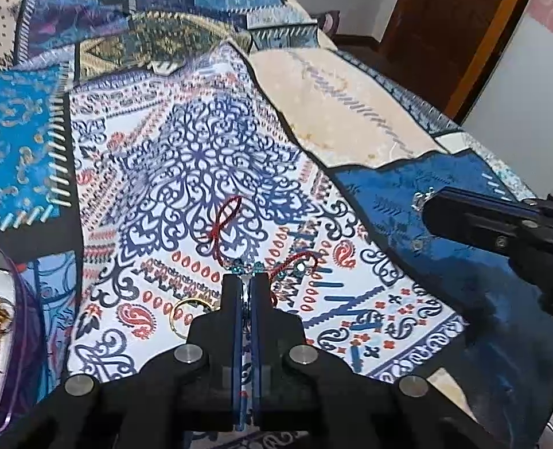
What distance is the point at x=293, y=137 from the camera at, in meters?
0.248 meters.

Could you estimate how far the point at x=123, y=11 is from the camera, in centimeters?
50.3 centimeters.

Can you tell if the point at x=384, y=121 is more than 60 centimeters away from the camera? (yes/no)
No.

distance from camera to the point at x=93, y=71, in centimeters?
32.8 centimeters.

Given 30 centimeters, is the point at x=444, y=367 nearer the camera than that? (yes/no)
Yes.

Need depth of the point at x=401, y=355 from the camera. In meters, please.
0.134 meters.

